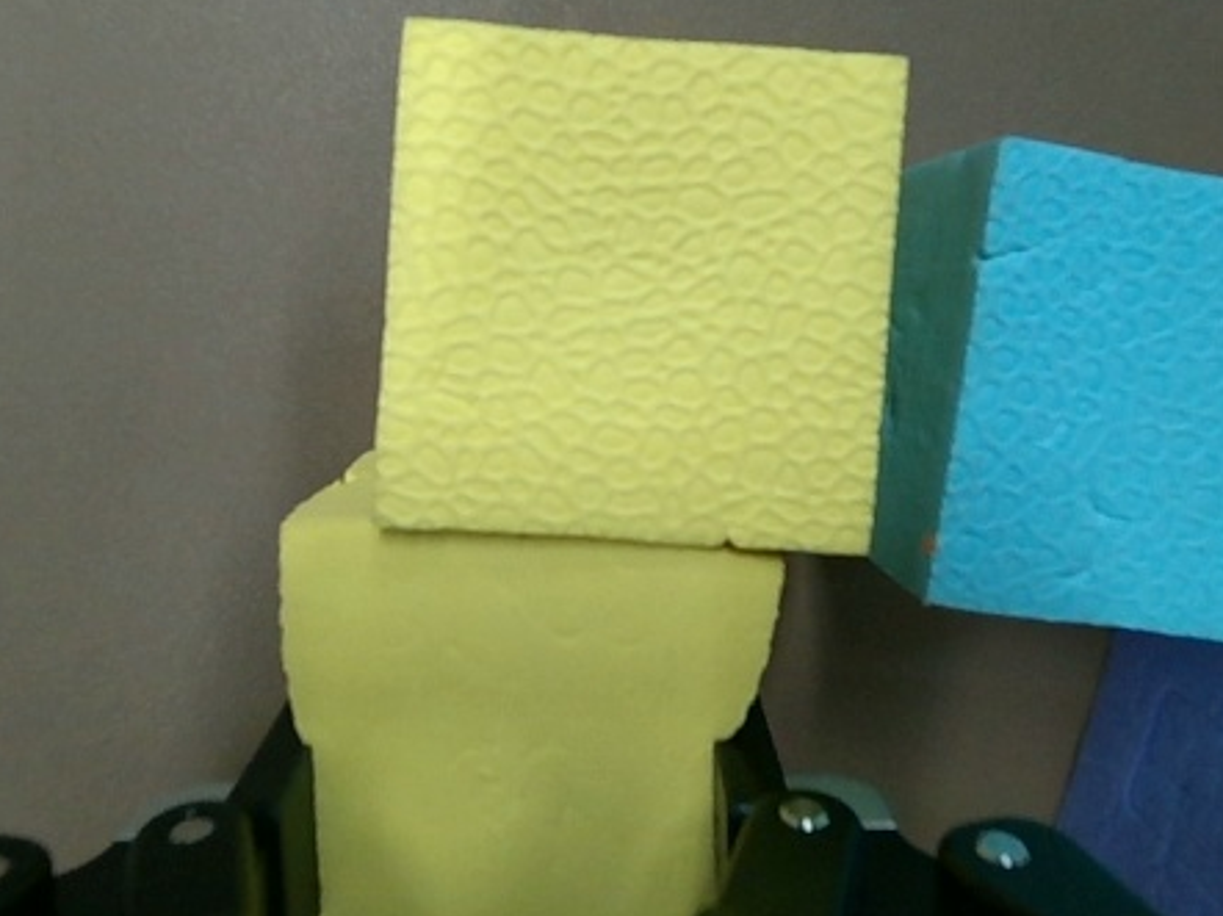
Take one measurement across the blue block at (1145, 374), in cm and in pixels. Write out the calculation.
Real span ≈ 5.4 cm
Opposite edges: (1104, 622), (1179, 172)
Apparent span = √((1179 − 1104)² + (622 − 172)²) = 456 px
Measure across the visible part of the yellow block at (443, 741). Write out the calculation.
Real span ≈ 5.0 cm
Opposite edges: (295, 707), (713, 805)
Apparent span = √((713 − 295)² + (805 − 707)²) = 429 px
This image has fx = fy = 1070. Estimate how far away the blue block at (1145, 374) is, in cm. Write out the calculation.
Distance from the camera = focal length × real span ÷ apparent span = 1070 × 5.4 ÷ 456 = 12.7 cm
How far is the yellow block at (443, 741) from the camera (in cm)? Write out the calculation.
Distance from the camera = focal length × real span ÷ apparent span = 1070 × 5.0 ÷ 429 = 12.5 cm
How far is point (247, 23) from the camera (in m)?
0.18
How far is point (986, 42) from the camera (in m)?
0.19
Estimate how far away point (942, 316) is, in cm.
13.1
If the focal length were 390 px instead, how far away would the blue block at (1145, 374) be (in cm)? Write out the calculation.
Distance from the camera = focal length × real span ÷ apparent span = 390 × 5.4 ÷ 456 = 4.6 cm
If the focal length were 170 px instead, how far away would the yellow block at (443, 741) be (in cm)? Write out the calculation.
Distance from the camera = focal length × real span ÷ apparent span = 170 × 5.0 ÷ 429 = 2.0 cm
